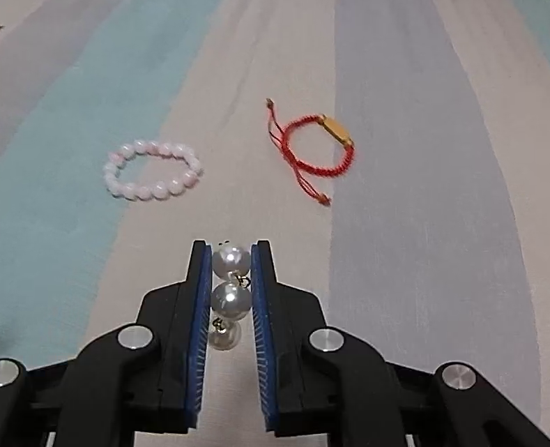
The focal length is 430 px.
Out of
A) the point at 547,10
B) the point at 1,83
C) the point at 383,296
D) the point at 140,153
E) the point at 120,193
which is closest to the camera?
the point at 383,296

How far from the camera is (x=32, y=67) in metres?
0.424

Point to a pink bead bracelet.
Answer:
(153, 171)

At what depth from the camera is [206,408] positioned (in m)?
0.234

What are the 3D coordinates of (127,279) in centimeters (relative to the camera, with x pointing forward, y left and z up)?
(27.7, 9.8, -4.0)

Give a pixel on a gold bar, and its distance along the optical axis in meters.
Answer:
(335, 131), 0.351 meters

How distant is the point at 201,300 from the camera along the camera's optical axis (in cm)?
9.4

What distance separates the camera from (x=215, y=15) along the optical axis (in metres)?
0.481

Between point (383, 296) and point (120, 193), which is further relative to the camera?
point (120, 193)

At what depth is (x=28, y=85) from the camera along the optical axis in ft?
1.321

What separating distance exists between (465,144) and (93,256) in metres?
0.318

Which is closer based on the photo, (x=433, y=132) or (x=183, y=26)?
(x=433, y=132)

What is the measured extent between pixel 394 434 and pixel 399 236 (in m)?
0.253

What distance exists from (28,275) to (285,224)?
191 millimetres

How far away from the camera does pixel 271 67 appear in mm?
415

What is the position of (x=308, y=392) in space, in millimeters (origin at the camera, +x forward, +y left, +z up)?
(72, -6, -30)

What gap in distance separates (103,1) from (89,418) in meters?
0.612

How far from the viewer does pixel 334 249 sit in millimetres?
295

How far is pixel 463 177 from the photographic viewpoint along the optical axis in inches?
13.01
